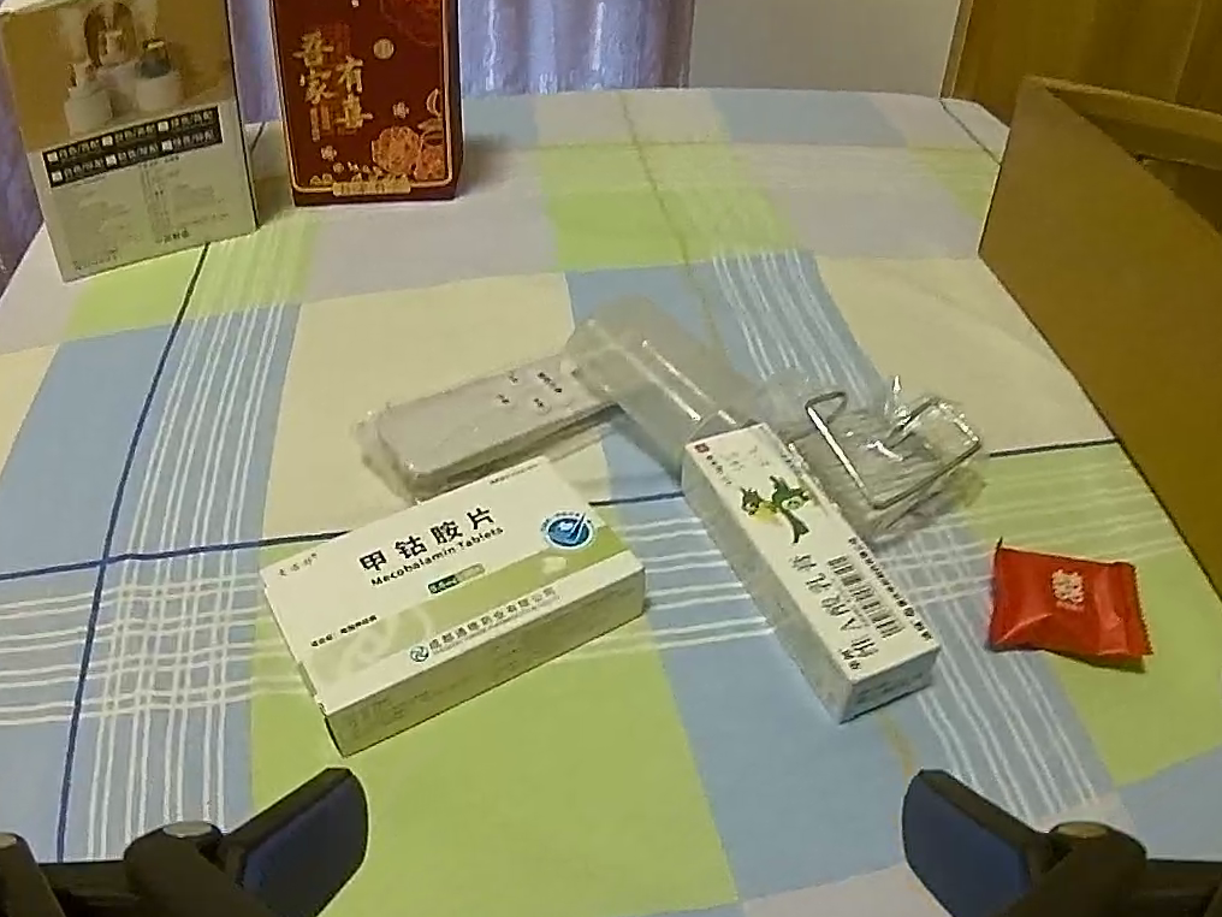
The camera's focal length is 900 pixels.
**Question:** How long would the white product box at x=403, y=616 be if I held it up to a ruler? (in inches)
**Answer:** 4.6 inches.

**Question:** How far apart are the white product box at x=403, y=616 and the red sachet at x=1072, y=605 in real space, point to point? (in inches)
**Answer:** 9.7 inches.

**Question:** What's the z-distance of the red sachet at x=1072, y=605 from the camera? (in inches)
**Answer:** 12.6 inches.

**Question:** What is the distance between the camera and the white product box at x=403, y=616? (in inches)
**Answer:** 11.4 inches.

